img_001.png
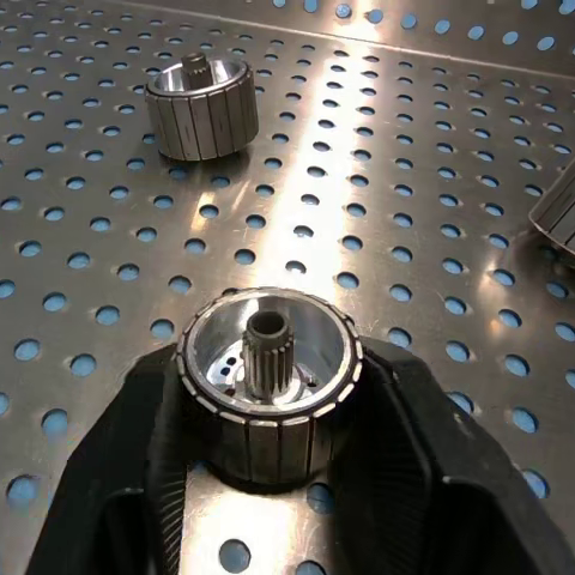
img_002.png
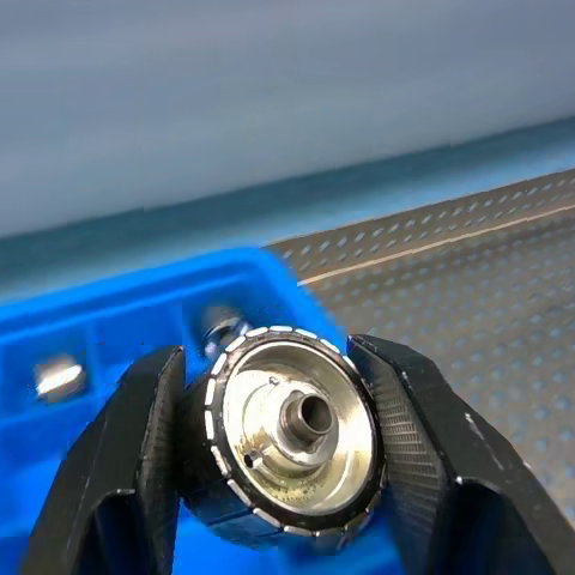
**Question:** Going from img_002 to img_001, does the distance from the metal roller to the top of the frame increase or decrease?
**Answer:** decrease

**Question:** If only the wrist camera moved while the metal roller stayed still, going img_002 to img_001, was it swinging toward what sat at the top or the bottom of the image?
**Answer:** the bottom

